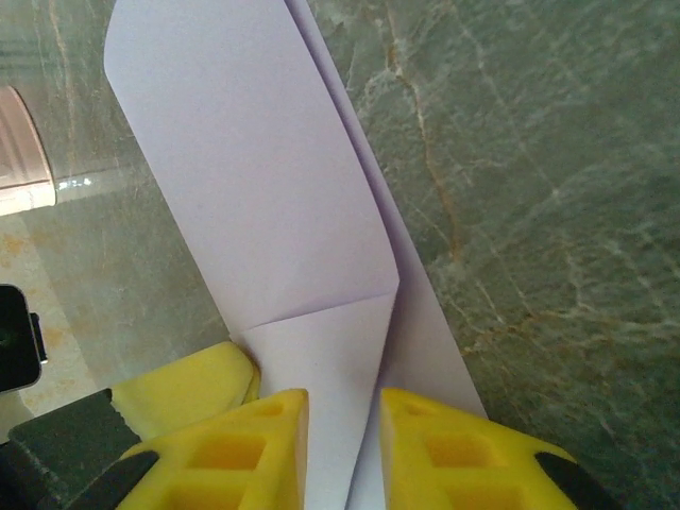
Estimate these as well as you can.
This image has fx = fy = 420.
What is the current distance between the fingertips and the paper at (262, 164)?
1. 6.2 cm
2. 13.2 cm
1
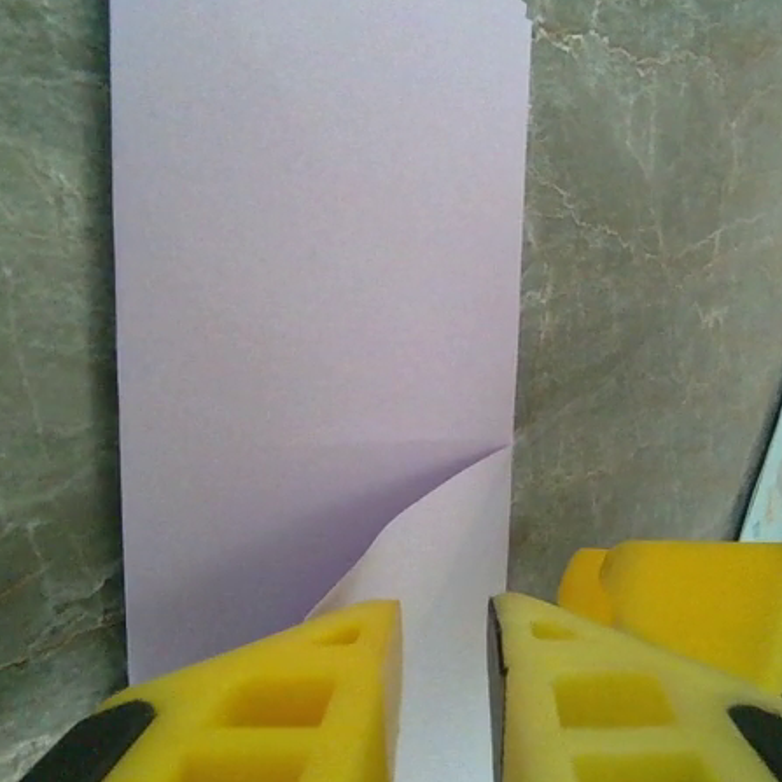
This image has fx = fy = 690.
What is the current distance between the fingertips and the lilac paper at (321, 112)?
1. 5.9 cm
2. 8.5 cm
2
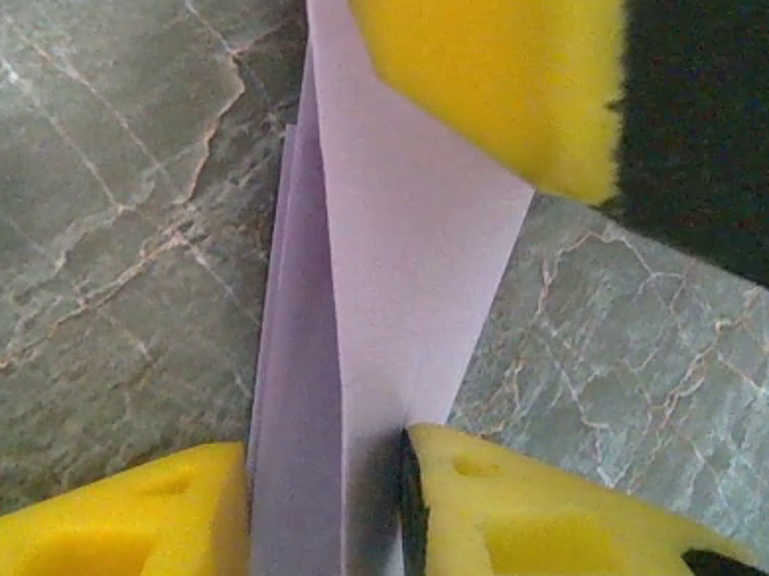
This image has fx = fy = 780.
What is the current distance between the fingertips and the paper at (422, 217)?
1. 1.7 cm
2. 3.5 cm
2
